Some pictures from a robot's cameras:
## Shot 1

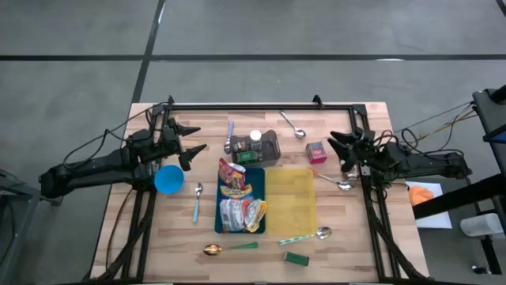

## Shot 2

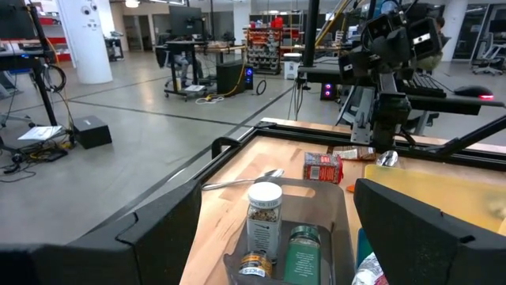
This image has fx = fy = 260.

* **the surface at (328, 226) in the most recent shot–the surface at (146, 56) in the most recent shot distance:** 7.2 m.
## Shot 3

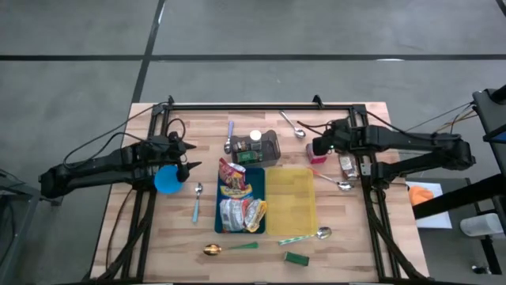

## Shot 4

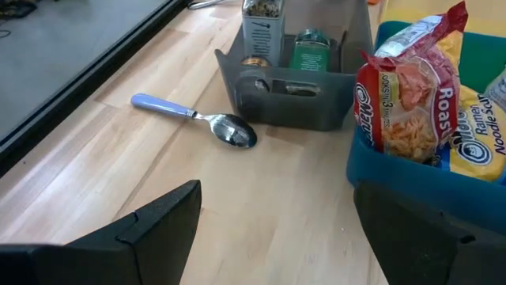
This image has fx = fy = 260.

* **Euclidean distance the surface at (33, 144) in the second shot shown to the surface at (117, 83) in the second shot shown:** 3.1 m.
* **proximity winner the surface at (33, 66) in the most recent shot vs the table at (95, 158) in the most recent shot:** The table at (95, 158) in the most recent shot.
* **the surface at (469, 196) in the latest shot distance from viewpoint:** 0.2 m.
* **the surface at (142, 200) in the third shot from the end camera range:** 1.9 m.
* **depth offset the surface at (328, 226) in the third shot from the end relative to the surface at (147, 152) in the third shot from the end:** -2.2 m.
